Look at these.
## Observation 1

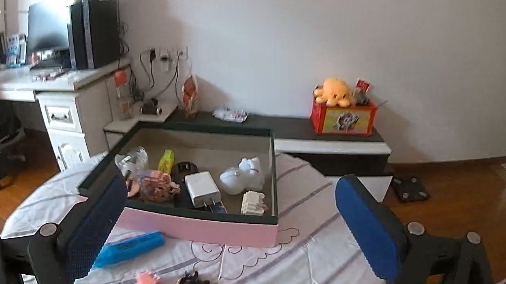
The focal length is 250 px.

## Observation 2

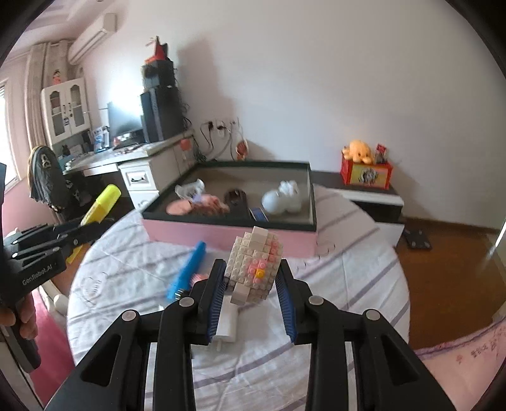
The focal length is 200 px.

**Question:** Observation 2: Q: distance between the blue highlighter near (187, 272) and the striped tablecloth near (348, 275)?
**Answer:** Around 20.7cm

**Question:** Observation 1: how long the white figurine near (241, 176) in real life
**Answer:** Around 6.6cm

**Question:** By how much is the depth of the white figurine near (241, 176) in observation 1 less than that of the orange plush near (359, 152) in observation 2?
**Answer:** 61.3cm

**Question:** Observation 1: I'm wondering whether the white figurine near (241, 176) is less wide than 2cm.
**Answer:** No

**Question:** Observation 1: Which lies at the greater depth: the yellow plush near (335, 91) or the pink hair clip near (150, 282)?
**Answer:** The yellow plush

